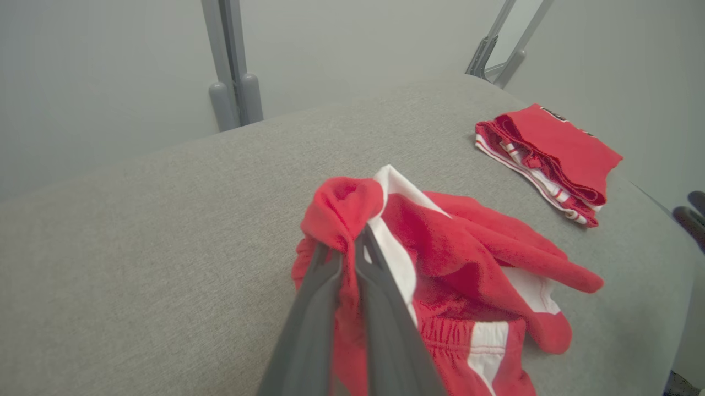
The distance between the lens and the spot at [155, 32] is 0.44m.
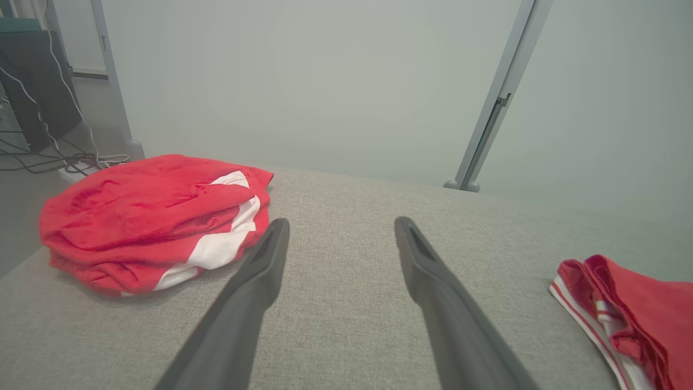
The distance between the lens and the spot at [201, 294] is 0.21m.
